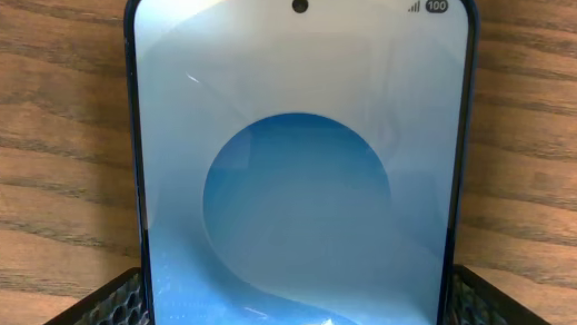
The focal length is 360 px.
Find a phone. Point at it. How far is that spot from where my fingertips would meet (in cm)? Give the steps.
Where the fingertips would meet: at (285, 289), depth ≈ 9.5 cm
Phone: at (299, 76), depth ≈ 7.7 cm
Ahead = object depth − fingertip depth = 7.7 − 9.5 = -1.8 cm
Right of the fingertips ≈ 0.3 cm
Down from the fingertips ≈ -5.2 cm
Distance = √(ahead² + right² + down²) = √((-1.8)² + 0.3² + (-5.2)²) = 5.5 cm
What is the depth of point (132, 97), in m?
0.080
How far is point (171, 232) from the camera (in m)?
0.085
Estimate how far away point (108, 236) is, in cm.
9.4
